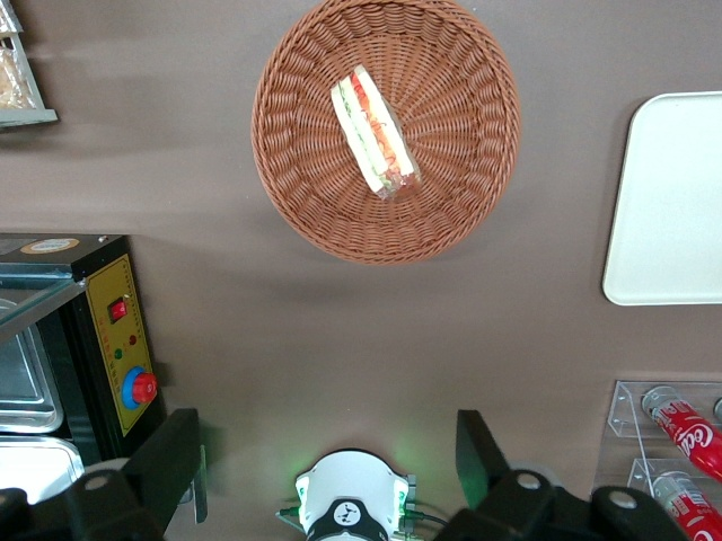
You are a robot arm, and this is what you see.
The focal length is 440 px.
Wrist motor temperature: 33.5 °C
Q: Report the depth value at the point at (692, 127).
A: 0.508 meters
Q: Out of the sandwich @ (375, 133) and the point at (590, 123), which is closer in?
A: The sandwich @ (375, 133)
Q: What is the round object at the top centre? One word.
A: Basket
Q: What depth does the camera see the basket @ (463, 192) at?
A: 0.529 meters
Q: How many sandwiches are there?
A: There is one sandwich.
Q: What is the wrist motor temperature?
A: The wrist motor temperature is 33.5 °C.
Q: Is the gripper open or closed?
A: It is open.
